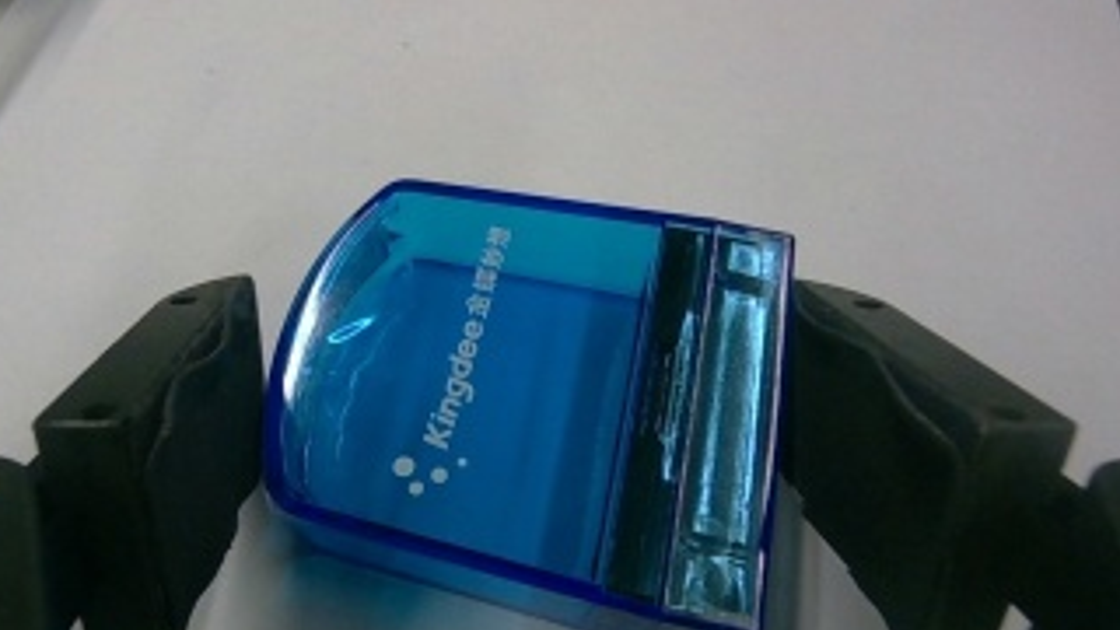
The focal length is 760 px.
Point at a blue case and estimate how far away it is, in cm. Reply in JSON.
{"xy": [530, 404], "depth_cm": 8.9}
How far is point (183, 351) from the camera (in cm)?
7.8
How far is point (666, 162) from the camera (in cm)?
12.8
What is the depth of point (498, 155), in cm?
12.9
